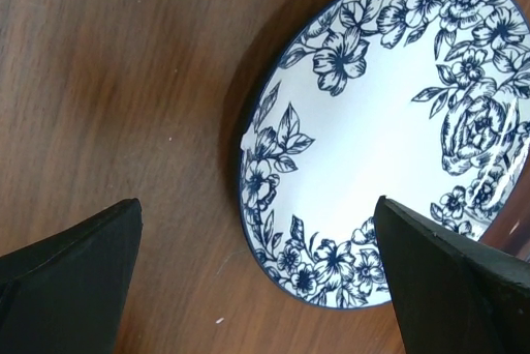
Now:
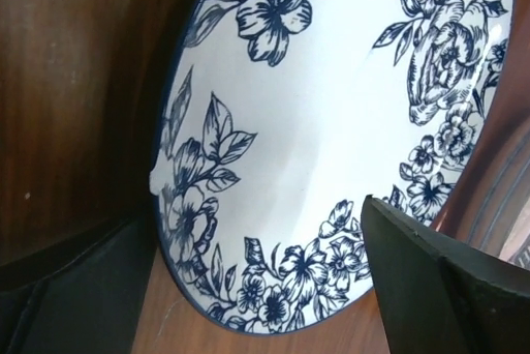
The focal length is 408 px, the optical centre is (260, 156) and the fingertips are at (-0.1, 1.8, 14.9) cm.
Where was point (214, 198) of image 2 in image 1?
[277, 175]
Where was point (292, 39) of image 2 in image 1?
[349, 82]
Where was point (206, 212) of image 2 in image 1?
[269, 183]
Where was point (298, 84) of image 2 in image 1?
[350, 113]
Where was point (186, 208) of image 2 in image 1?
[258, 172]
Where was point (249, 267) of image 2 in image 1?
[291, 240]
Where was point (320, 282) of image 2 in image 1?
[346, 279]
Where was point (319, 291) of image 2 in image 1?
[344, 286]
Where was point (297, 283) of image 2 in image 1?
[326, 271]
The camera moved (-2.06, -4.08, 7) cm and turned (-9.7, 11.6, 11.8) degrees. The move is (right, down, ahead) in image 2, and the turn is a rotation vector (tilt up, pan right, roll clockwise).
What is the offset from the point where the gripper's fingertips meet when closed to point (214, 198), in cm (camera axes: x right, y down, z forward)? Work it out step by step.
In image 1: (277, 175)
Lens distortion: small
Without the rotation = (277, 175) rotated by (9.7, -11.6, -11.8) degrees = (190, 110)
Parallax in y = 110 - 198 = -88 px
Pixels from centre = 110 - 156 = -46 px
Depth = (focal length * move down - pixels from centre * move ahead) / parallax = (408 * (-4.08) - (-46) * 7) / (-88) = (-1664.64 - (-322)) / (-88) = -1342.64 / (-88) = 15.3 cm
Right of the camera = (x - centre x) * depth / focal length = (214 - 260) * 15.3 / 408 = -1.7 cm
Down from the camera = (y - centre y) * depth / focal length = (198 - 156) * 15.3 / 408 = 1.6 cm
Offset = (right, down, depth) - fingertips = (-1.7, 1.6, 15.3) - (-0.1, 1.8, 14.9) = (-1.6, -0.2, 0.4) cm
Is that point where the fingertips would close? yes
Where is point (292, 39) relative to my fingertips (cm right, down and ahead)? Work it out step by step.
In image 1: (349, 82)
Lens distortion: small
Without the rotation = (349, 82) rotated by (9.7, -11.6, -11.8) degrees = (243, 1)
Parallax in x = 243 - 292 = -49 px
Pixels from centre = 243 - 260 = -17 px
Depth = (focal length * move right - pixels from centre * move ahead) / parallax = (408 * (-2.06) - (-17) * 7) / (-49) = (-840.48 - (-119)) / (-49) = -721.48 / (-49) = 14.7 cm
Right of the camera = (x - centre x) * depth / focal length = (292 - 260) * 14.7 / 408 = 1.2 cm
Down from the camera = (y - centre y) * depth / focal length = (39 - 156) * 14.7 / 408 = -4.2 cm
Offset = (right, down, depth) - fingertips = (1.2, -4.2, 14.7) - (-0.1, 1.8, 14.9) = (1.3, -6.0, -0.2) cm
Is that point where the fingertips would close? no
